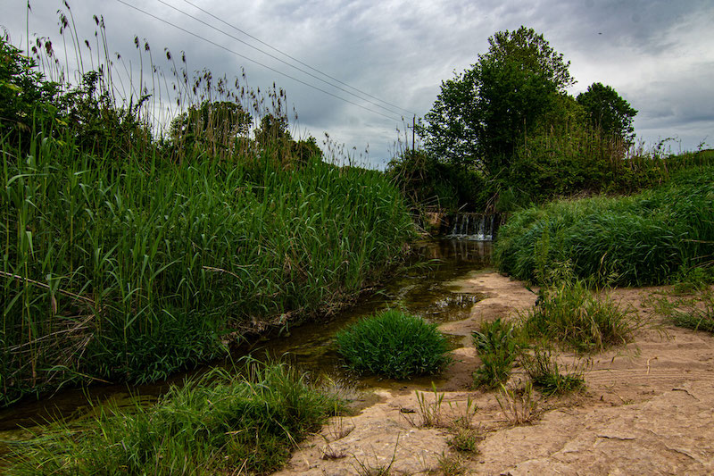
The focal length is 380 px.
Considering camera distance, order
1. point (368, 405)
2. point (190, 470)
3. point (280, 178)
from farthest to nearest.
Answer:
point (280, 178) → point (368, 405) → point (190, 470)

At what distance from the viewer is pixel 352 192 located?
5617 millimetres

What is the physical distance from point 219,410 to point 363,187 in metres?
4.18

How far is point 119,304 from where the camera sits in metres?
2.78

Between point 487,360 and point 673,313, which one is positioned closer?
point 487,360

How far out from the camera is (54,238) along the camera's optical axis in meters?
2.70

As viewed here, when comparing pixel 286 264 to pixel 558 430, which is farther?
pixel 286 264

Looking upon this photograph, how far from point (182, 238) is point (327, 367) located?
1.62 meters

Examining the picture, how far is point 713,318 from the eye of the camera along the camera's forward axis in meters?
2.78

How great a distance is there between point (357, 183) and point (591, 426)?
14.6 feet

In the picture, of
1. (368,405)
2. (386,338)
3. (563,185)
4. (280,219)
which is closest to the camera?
(368,405)

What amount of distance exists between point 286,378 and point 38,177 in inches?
88.9

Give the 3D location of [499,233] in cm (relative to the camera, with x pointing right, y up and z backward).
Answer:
(298, 9, -792)

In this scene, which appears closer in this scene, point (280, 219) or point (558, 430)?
point (558, 430)

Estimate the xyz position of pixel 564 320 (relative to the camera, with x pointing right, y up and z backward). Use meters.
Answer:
(1.60, -0.63, -2.92)

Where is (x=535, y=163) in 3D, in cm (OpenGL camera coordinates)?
(655, 271, -1388)

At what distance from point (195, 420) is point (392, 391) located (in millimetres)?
1262

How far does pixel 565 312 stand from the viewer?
9.70 feet

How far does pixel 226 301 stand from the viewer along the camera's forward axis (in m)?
3.39

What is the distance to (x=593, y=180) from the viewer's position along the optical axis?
12.1 metres

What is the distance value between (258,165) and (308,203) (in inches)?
58.3

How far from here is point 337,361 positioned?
3.12 metres

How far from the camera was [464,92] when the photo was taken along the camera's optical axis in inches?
787
